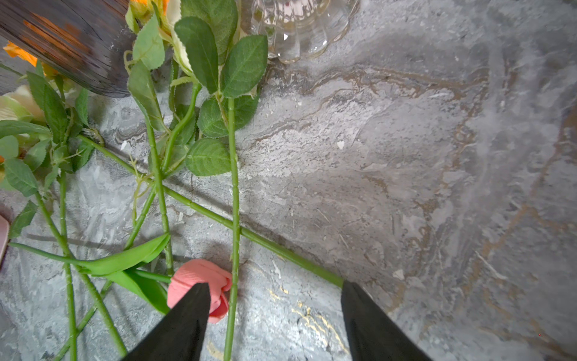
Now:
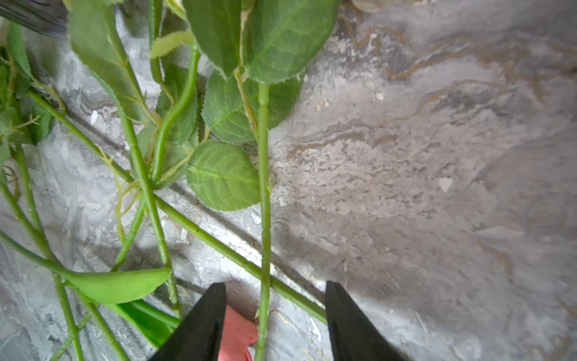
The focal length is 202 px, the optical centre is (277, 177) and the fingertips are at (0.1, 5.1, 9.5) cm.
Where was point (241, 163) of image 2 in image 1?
[220, 149]
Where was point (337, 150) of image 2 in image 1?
[280, 137]
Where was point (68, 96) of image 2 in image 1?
[107, 134]
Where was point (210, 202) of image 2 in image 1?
[200, 172]
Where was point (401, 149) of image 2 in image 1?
[314, 129]
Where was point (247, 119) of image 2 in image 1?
[223, 122]
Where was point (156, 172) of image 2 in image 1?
[165, 165]
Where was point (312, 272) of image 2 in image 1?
[270, 222]
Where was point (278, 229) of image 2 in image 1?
[247, 196]
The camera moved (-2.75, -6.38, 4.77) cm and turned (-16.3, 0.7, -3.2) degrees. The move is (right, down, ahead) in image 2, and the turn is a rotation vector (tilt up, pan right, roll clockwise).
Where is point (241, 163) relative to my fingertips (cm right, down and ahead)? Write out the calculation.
Same point in image 1: (220, 149)
Lens distortion: small
Corrected for the turn = (220, 149) rotated by (16.3, -0.7, 3.2) degrees = (216, 82)
Shift in y = 82 - 163 = -81 px
Pixels from centre = 82 - 177 = -95 px
Depth = (focal length * move down - pixels from centre * move ahead) / shift = (202 * (-6.38) - (-95) * 4.77) / (-81) = (-1288.76 - (-453.15)) / (-81) = -835.61 / (-81) = 10.3 cm
Right of the camera = (x - centre x) * depth / focal length = (241 - 277) * 10.3 / 202 = -1.8 cm
Down from the camera = (y - centre y) * depth / focal length = (163 - 177) * 10.3 / 202 = -0.7 cm
From the fingertips = (right, down, depth) - fingertips = (-1.8, -0.7, 10.3) - (0.1, 5.1, 9.5) = (-1.9, -5.8, 0.8) cm
Between the fingers? no
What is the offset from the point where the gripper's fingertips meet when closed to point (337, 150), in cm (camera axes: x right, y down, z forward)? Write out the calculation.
Same point in image 1: (280, 137)
Lens distortion: small
Corrected for the turn = (280, 137) rotated by (16.3, -0.7, 3.2) degrees = (282, 72)
Shift in y = 72 - 150 = -78 px
Pixels from centre = 72 - 177 = -105 px
Depth = (focal length * move down - pixels from centre * move ahead) / shift = (202 * (-6.38) - (-105) * 4.77) / (-78) = (-1288.76 - (-500.85)) / (-78) = -787.91 / (-78) = 10.1 cm
Right of the camera = (x - centre x) * depth / focal length = (337 - 277) * 10.1 / 202 = 3.0 cm
Down from the camera = (y - centre y) * depth / focal length = (150 - 177) * 10.1 / 202 = -1.3 cm
From the fingertips = (right, down, depth) - fingertips = (3.0, -1.3, 10.1) - (0.1, 5.1, 9.5) = (2.9, -6.4, 0.6) cm
Between the fingers? no
